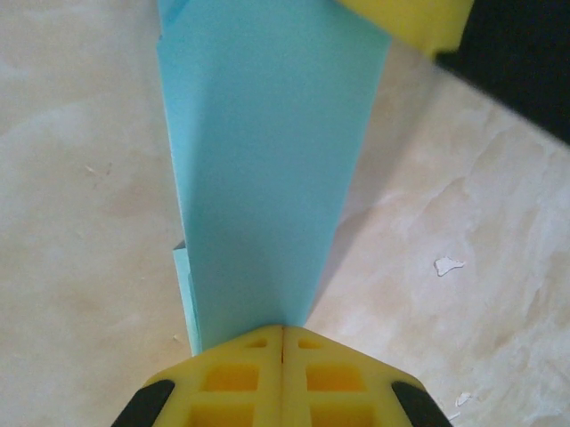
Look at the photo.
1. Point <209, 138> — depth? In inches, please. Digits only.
3
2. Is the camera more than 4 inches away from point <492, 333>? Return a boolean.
true
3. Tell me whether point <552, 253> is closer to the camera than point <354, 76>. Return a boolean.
false
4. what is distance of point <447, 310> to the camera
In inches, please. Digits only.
5
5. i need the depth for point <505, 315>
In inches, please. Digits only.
6
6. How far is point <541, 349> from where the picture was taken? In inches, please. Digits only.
7
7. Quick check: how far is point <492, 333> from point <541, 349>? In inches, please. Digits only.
2
